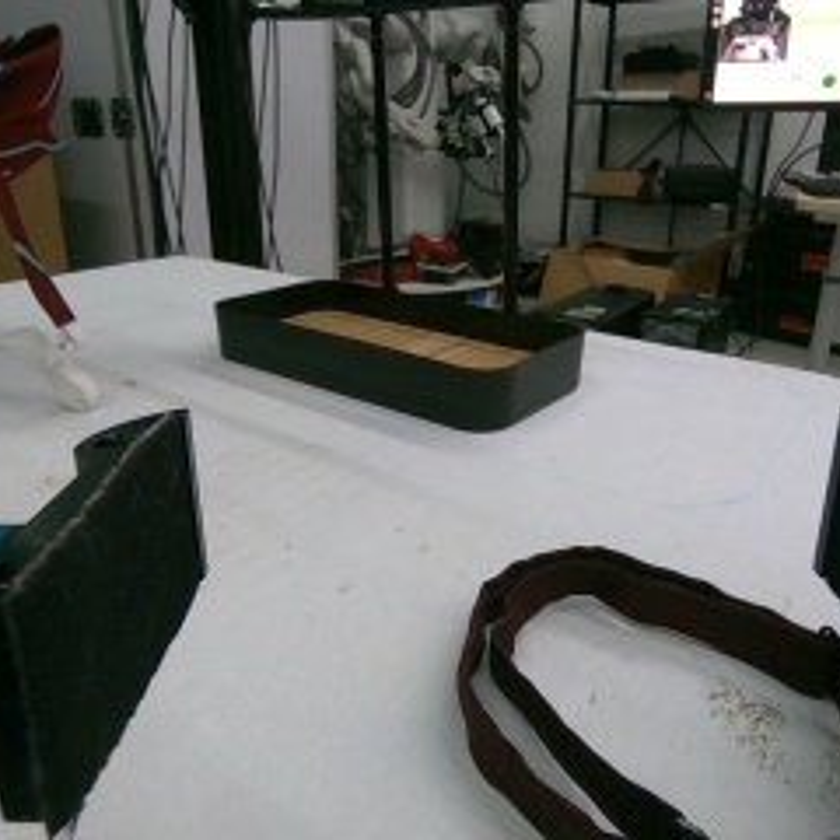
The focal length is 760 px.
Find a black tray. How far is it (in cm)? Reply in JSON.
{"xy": [505, 369], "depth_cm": 33.0}
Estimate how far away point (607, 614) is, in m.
0.22
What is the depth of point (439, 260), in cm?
295.3
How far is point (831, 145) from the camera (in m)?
1.62
